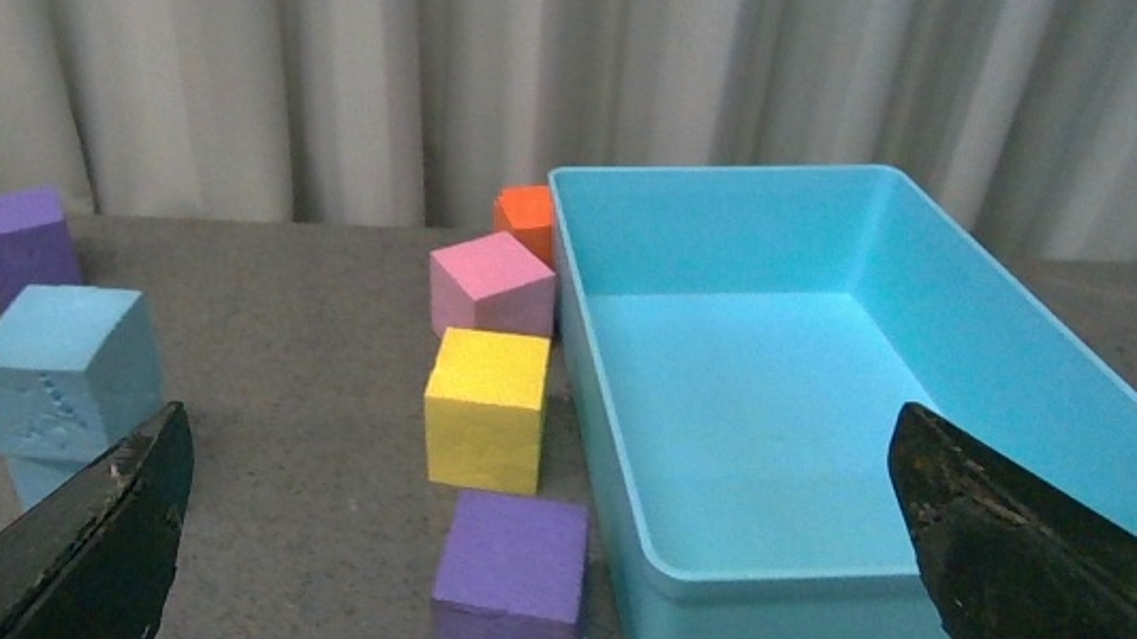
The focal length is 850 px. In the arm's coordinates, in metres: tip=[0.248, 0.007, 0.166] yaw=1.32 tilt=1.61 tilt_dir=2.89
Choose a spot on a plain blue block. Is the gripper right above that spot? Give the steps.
Plain blue block: at (65, 375)
Where the gripper would land: below the image
Gap right in the image ≈ -0.183 m
Gap up in the image ≈ 0.219 m
Image right, in the arm's axes = (cos(yaw), sin(yaw)) = (cos(1.32), sin(1.32)) = (0.248, 0.969)
Image up, in the arm's axes = (-sin(yaw), cos(yaw)) = (-0.969, 0.248)
Move = gap right × image right + gap up × image up = -0.183 × (0.248, 0.969) + 0.219 × (-0.969, 0.248) = (-0.258, -0.123) m
Target = tip + move = (0.248, 0.007) + (-0.258, -0.123) = (-0.010, -0.116) m
Length of the move = √((-0.258)² + (-0.123)²) = 0.286 m
Lined up (within 0.02 m)? 0.286 ≥ 0.02, so no
